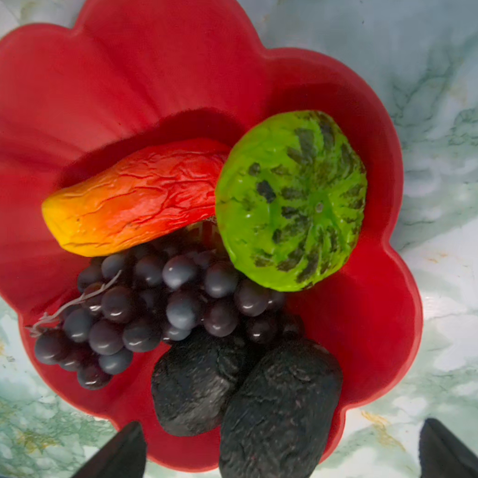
### Would you say the green round fruit is wider than 87 mm?
(A) Yes
(B) No
(B)

### From where this photo was taken, how far away is the red-orange mango?
(A) 32 mm
(B) 156 mm
(C) 71 mm
(D) 15 mm
(B)

### dist the red-orange mango near column 138, row 197 to the red flower-shaped dish near column 100, row 87?
(A) 56 mm
(B) 26 mm
(A)

